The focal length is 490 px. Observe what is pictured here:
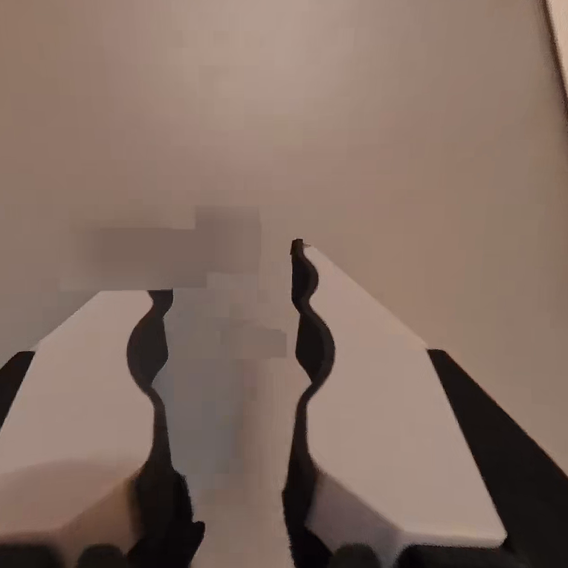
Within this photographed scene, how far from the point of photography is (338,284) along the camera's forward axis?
0.378ft

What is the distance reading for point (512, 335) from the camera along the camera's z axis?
244mm

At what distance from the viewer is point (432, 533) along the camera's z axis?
64 millimetres

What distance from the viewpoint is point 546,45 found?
0.793 feet

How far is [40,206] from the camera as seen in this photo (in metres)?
0.20

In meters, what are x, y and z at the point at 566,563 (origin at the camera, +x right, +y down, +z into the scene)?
(0.034, 0.035, 0.063)

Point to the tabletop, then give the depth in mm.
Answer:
(218, 43), 215 mm

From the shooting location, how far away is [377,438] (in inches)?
3.03

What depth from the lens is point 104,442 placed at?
71mm

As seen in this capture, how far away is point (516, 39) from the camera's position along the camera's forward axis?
0.24 meters
